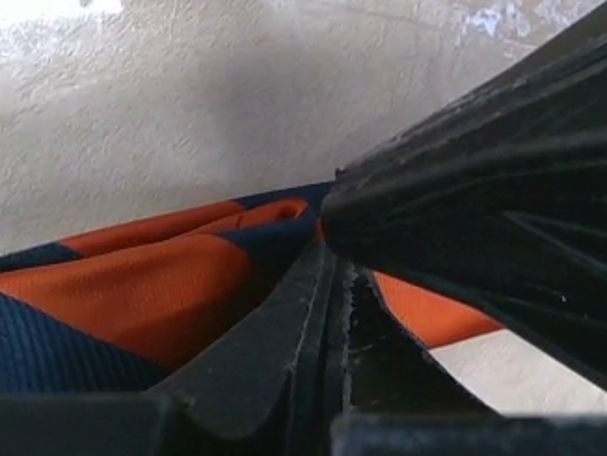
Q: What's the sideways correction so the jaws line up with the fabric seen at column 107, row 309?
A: 1.4 inches to the left
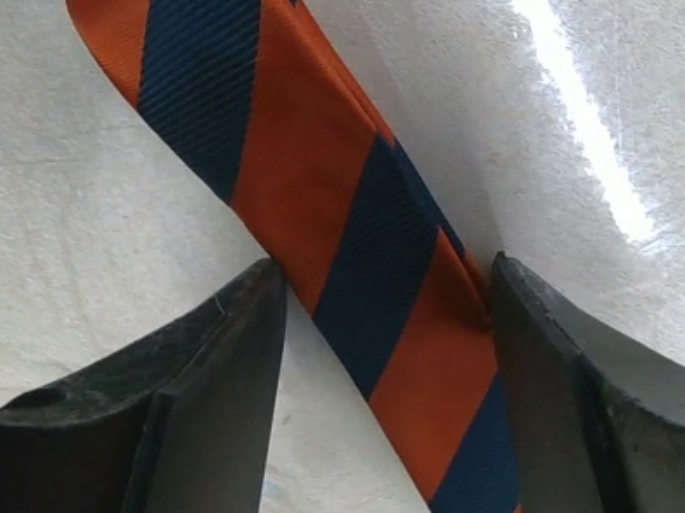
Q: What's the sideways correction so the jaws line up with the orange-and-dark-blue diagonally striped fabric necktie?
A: 1.3 inches to the left
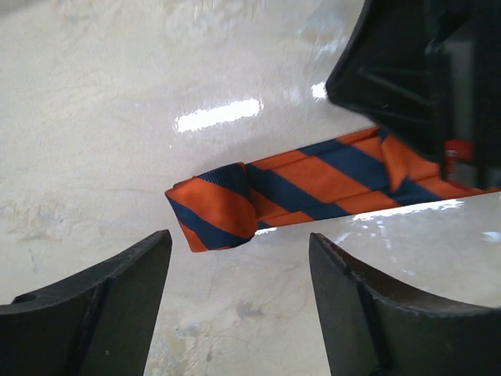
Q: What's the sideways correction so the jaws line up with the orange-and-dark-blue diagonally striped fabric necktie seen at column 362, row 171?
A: 3.1 inches to the right
